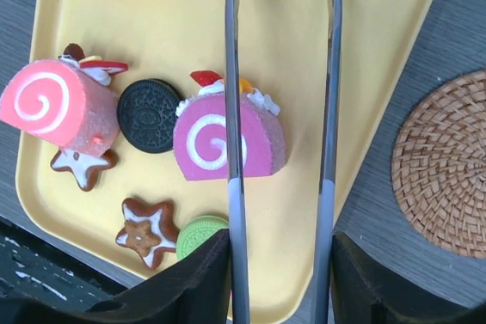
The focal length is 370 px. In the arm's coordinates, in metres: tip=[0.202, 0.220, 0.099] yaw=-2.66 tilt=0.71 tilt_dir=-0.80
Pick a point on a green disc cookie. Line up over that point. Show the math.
Green disc cookie: at (204, 224)
Going straight down, the gripper lands at: (313, 196)
Offset right in the picture ≈ -0.069 m
Offset up in the picture ≈ -0.019 m
Picture right, in the arm's axes = (cos(yaw), sin(yaw)) = (cos(-2.66), sin(-2.66)) = (-0.886, -0.463)
Picture up, in the arm's axes = (-sin(yaw), cos(yaw)) = (0.463, -0.886)
Move = offset right × picture right + offset up × picture up = -0.069 × (-0.886, -0.463) + (-0.019) × (0.463, -0.886) = (0.052, 0.049) m
New position = tip + move = (0.202, 0.220) + (0.052, 0.049) = (0.254, 0.269) m
Length of the move = √(0.052² + 0.049²) = 0.071 m
Lined up to begin with (within 0.02 m)? 0.071 ≥ 0.02, so no
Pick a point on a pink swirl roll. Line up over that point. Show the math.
Pink swirl roll: at (54, 104)
Going straight down, the gripper lands at: (313, 196)
Offset right in the picture ≈ -0.143 m
Offset up in the picture ≈ 0.055 m
Picture right, in the arm's axes = (cos(yaw), sin(yaw)) = (cos(-2.66), sin(-2.66)) = (-0.886, -0.463)
Picture up, in the arm's axes = (-sin(yaw), cos(yaw)) = (0.463, -0.886)
Move = offset right × picture right + offset up × picture up = -0.143 × (-0.886, -0.463) + 0.055 × (0.463, -0.886) = (0.152, 0.017) m
New position = tip + move = (0.202, 0.220) + (0.152, 0.017) = (0.354, 0.237) m
Length of the move = √(0.152² + 0.017²) = 0.153 m
Lined up to begin with (within 0.02 m)? 0.153 ≥ 0.02, so no
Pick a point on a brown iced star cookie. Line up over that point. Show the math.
Brown iced star cookie: at (148, 235)
Going straight down, the gripper lands at: (313, 196)
Offset right in the picture ≈ -0.107 m
Offset up in the picture ≈ -0.028 m
Picture right, in the arm's axes = (cos(yaw), sin(yaw)) = (cos(-2.66), sin(-2.66)) = (-0.886, -0.463)
Picture up, in the arm's axes = (-sin(yaw), cos(yaw)) = (0.463, -0.886)
Move = offset right × picture right + offset up × picture up = -0.107 × (-0.886, -0.463) + (-0.028) × (0.463, -0.886) = (0.082, 0.074) m
New position = tip + move = (0.202, 0.220) + (0.082, 0.074) = (0.284, 0.294) m
Length of the move = √(0.082² + 0.074²) = 0.110 m
Lined up to begin with (within 0.02 m)? 0.110 ≥ 0.02, so no
